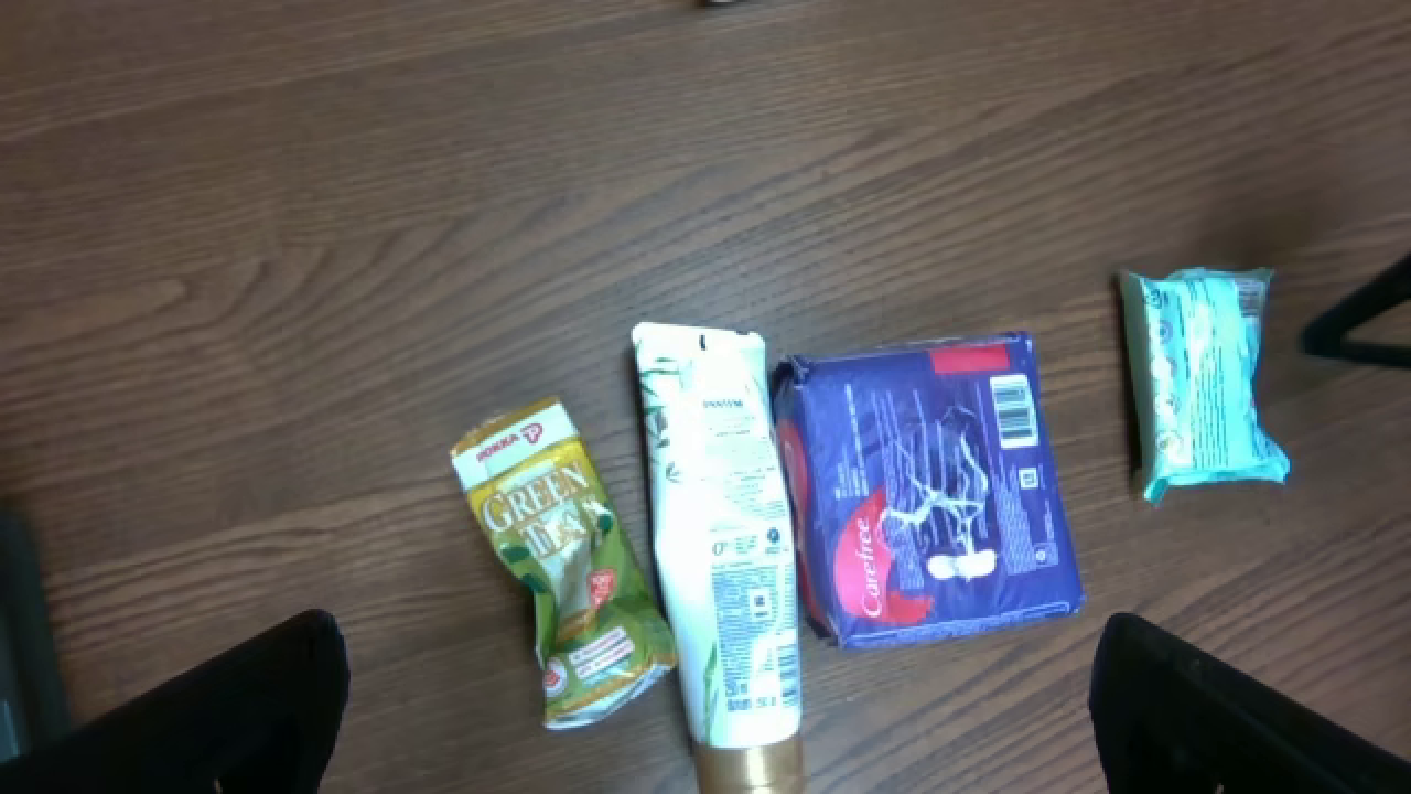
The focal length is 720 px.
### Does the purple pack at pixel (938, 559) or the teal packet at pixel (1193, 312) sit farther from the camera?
The teal packet is further away.

